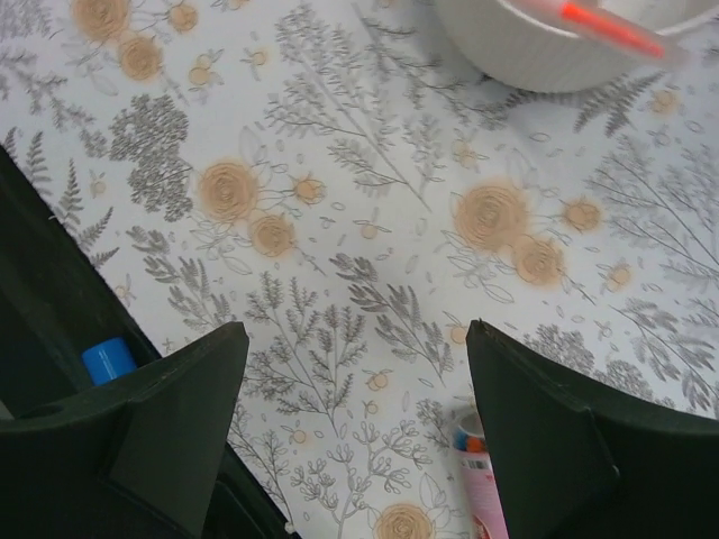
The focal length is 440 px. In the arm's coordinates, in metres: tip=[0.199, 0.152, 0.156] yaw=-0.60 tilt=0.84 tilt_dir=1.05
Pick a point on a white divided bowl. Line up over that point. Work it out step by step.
White divided bowl: at (525, 53)
Going straight down, the gripper lands at: (378, 295)
Gap right in the image ≈ 0.072 m
Gap up in the image ≈ 0.117 m
Image right, in the arm's axes = (cos(yaw), sin(yaw)) = (cos(-0.60), sin(-0.60)) = (0.825, -0.565)
Image up, in the arm's axes = (-sin(yaw), cos(yaw)) = (0.565, 0.825)
Move = gap right × image right + gap up × image up = 0.072 × (0.825, -0.565) + 0.117 × (0.565, 0.825) = (0.126, 0.056) m
New position = tip + move = (0.199, 0.152) + (0.126, 0.056) = (0.325, 0.208) m
Length of the move = √(0.126² + 0.056²) = 0.138 m
Lined up before the move (within 0.02 m)? 0.138 ≥ 0.02, so no
